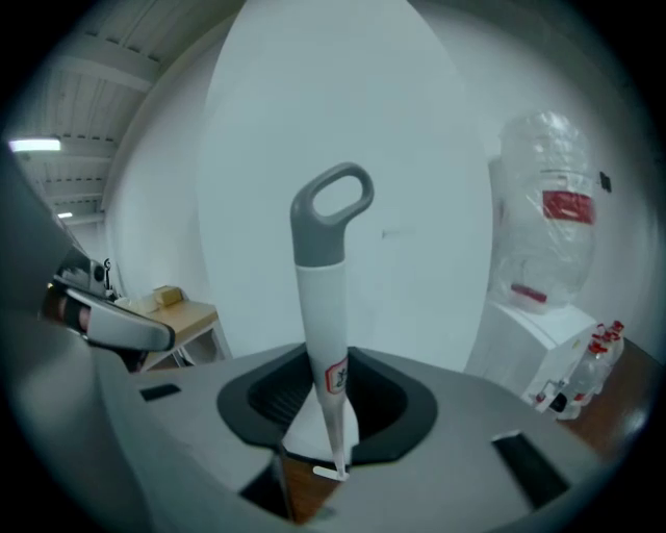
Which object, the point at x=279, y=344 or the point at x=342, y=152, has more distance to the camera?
the point at x=279, y=344

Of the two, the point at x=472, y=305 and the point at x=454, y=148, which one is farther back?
the point at x=472, y=305

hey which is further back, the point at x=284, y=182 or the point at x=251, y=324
the point at x=251, y=324

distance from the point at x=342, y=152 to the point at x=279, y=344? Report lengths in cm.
34.8 cm

